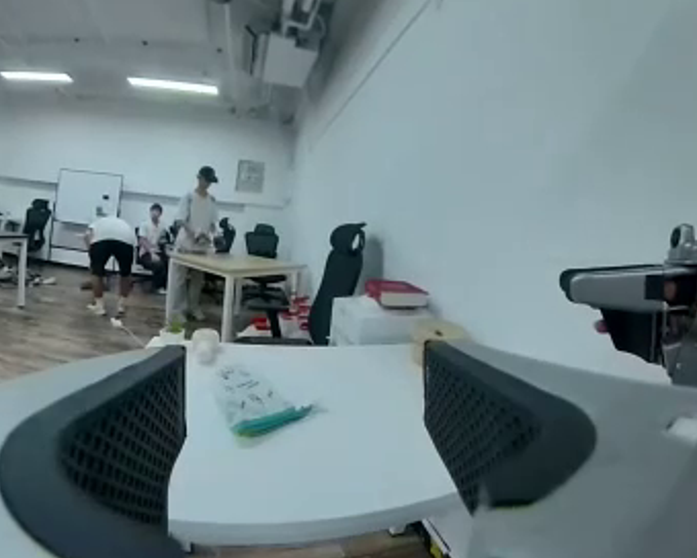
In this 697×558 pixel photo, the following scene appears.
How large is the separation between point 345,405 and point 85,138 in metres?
5.851

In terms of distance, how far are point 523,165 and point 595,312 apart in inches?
16.13

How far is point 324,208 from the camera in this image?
9.189ft

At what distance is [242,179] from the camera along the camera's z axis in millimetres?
4835

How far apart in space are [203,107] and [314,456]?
5.494 metres

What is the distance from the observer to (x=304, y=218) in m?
3.704

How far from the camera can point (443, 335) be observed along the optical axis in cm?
94.0

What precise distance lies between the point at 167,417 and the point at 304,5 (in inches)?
101.95

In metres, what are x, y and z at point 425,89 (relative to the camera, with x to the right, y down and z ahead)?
(0.354, -0.795, 1.156)

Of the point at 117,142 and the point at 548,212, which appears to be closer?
the point at 548,212

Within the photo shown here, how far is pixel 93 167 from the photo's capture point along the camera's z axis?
12.767ft

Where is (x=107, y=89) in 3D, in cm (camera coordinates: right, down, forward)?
(-393.0, -285.9, 349.1)

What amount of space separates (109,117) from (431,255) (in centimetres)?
559.0

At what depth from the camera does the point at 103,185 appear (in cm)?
397.9

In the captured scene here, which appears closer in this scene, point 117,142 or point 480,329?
point 480,329

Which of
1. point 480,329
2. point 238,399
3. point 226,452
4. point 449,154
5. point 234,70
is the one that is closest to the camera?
point 226,452

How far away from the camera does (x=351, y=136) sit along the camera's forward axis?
2087mm

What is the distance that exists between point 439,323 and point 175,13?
12.970 feet

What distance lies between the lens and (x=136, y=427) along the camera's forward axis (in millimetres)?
70

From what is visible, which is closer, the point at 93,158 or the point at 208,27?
the point at 208,27

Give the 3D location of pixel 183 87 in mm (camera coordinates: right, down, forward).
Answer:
(-2098, -2340, 3064)

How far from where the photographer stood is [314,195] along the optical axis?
3190 mm

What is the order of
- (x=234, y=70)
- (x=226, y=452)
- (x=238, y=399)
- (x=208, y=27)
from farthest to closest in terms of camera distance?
1. (x=234, y=70)
2. (x=208, y=27)
3. (x=238, y=399)
4. (x=226, y=452)
